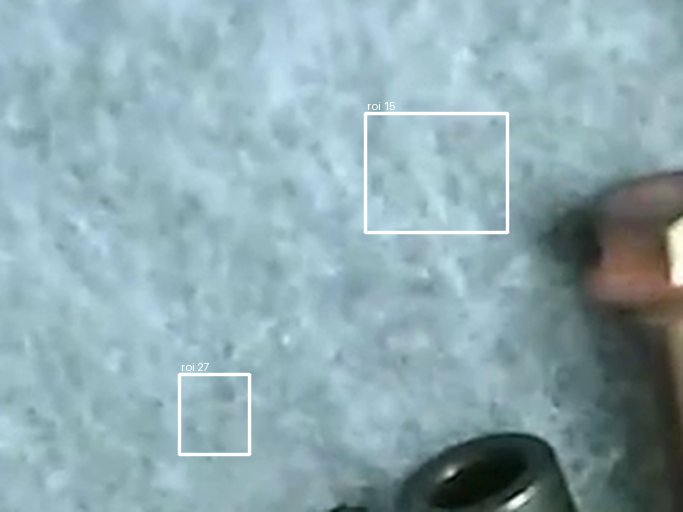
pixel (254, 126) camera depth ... 0.108 m
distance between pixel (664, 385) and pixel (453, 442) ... 0.023 m
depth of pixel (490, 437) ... 0.116 m
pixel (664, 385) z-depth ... 0.111 m
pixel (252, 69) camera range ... 0.106 m
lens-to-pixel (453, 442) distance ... 0.117 m
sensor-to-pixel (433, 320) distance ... 0.112 m
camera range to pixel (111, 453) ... 0.120 m
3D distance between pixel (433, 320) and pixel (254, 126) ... 0.026 m
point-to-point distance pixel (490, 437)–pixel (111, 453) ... 0.039 m
